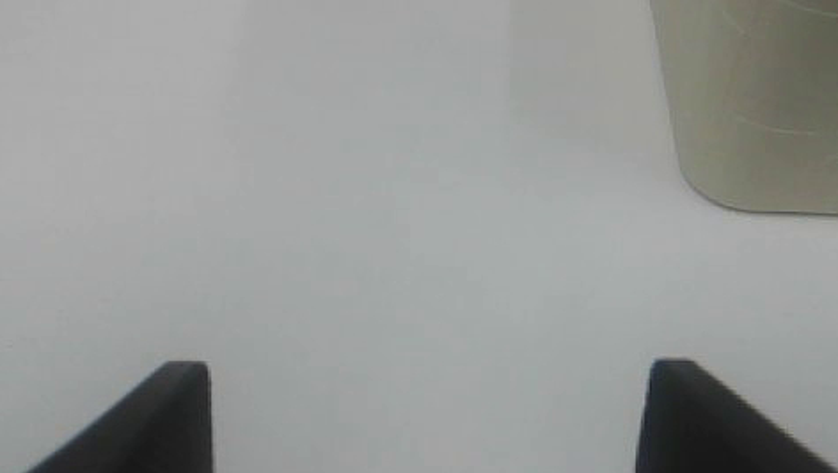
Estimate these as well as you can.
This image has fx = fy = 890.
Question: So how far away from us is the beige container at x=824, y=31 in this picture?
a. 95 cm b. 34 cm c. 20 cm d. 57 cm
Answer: b

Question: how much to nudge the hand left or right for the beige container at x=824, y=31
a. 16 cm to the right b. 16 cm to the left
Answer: a

